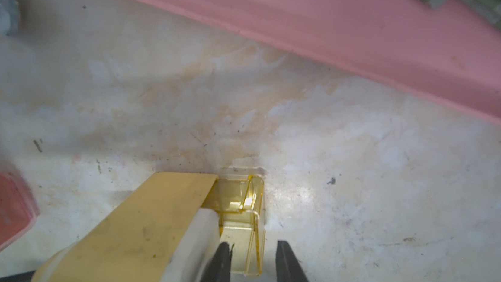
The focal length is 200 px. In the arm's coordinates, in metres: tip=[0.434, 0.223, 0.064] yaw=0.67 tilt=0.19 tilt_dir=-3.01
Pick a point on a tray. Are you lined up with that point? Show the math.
Tray: at (244, 198)
Spot straight below the gripper: (268, 179)
Offset right in the image: about -0.014 m
Offset up in the image: about -0.007 m
Image right, in the arm's axes = (cos(yaw), sin(yaw)) = (cos(0.67), sin(0.67)) = (0.784, 0.621)
Image up, in the arm's axes = (-sin(yaw), cos(yaw)) = (-0.621, 0.784)
Move = offset right * image right + offset up * image up = -0.014 * (0.784, 0.621) + (-0.007) * (-0.621, 0.784) = (-0.007, -0.014) m
Target = tip + move = (0.434, 0.223) + (-0.007, -0.014) = (0.427, 0.209) m
Length of the move = sqrt((-0.007)^2 + (-0.014)^2) = 0.016 m
Lined up (within 0.02 m)? 0.016 < 0.02, so yes
